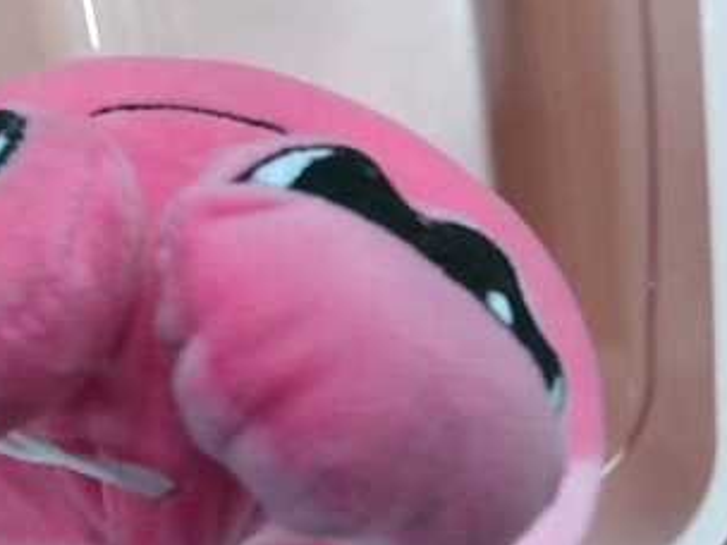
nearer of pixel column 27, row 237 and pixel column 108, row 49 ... Pixel column 27, row 237.
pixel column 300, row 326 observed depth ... 12.6 centimetres.
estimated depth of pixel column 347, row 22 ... 37.2 centimetres.
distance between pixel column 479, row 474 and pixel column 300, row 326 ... 3.0 centimetres.
